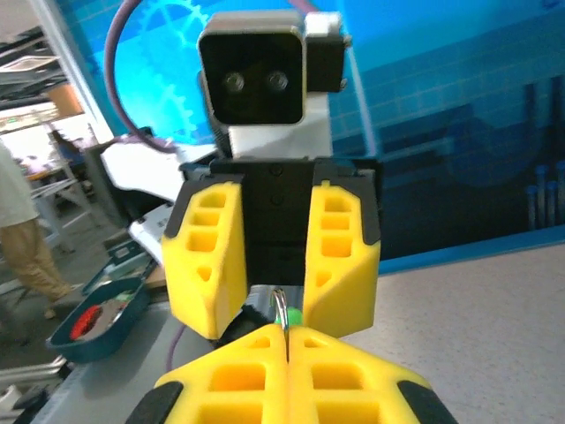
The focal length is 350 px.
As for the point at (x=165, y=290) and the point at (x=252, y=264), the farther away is the point at (x=165, y=290).
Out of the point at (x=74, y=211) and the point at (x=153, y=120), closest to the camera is the point at (x=153, y=120).
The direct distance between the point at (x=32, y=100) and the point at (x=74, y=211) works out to 135.4 cm.
